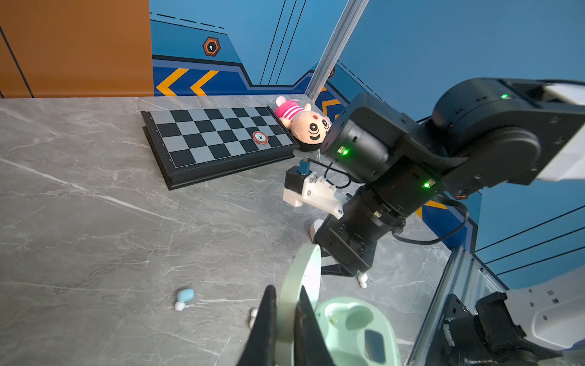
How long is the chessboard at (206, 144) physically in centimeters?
31.1 centimetres

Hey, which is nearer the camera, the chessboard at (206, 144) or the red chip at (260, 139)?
the chessboard

